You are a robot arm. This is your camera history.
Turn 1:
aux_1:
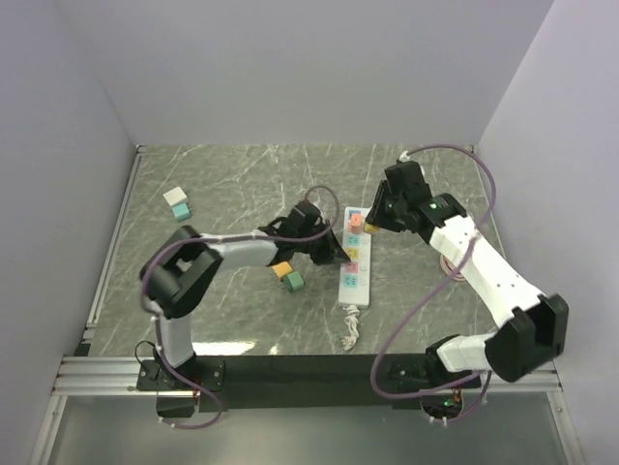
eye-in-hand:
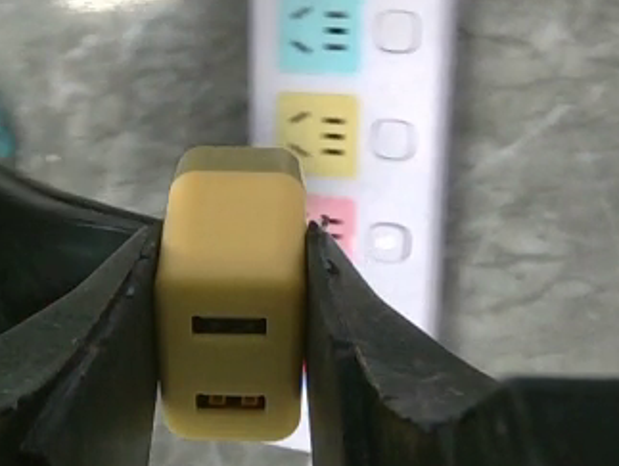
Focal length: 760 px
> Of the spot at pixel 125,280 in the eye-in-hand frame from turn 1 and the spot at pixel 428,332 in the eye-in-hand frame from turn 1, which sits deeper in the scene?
the spot at pixel 428,332 in the eye-in-hand frame from turn 1
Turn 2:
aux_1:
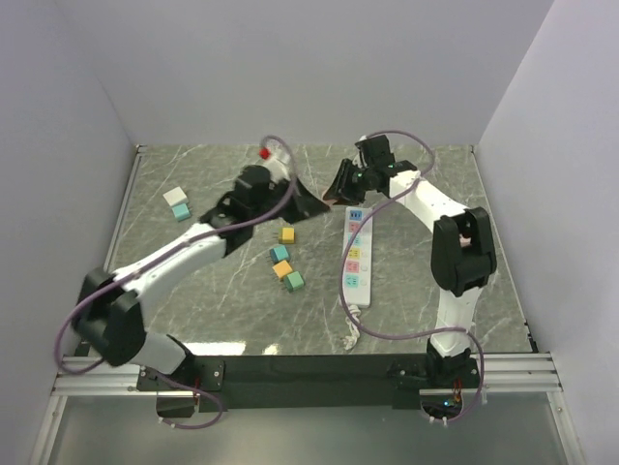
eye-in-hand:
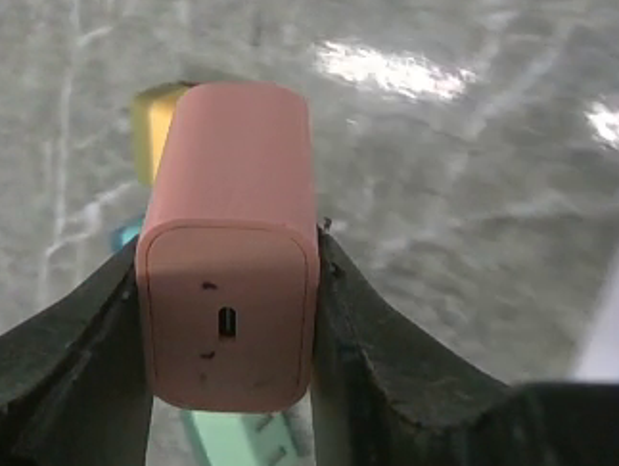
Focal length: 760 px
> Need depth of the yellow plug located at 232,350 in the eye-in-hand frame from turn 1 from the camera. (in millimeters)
roughly 133 millimetres
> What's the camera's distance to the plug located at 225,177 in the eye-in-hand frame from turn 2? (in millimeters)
roughly 118 millimetres
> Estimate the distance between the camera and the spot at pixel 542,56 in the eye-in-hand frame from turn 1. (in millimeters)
roughly 299 millimetres
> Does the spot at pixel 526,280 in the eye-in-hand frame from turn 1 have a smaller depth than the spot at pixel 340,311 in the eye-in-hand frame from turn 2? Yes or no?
no
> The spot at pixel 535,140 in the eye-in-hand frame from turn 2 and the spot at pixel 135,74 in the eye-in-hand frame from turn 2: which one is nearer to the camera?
the spot at pixel 535,140 in the eye-in-hand frame from turn 2
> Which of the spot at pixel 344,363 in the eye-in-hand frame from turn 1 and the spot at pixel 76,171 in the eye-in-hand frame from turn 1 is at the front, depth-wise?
the spot at pixel 344,363 in the eye-in-hand frame from turn 1
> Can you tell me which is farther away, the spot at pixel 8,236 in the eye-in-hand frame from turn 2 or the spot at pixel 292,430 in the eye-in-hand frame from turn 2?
the spot at pixel 8,236 in the eye-in-hand frame from turn 2
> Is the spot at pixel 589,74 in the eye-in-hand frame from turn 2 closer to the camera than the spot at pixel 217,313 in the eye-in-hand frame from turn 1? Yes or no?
no
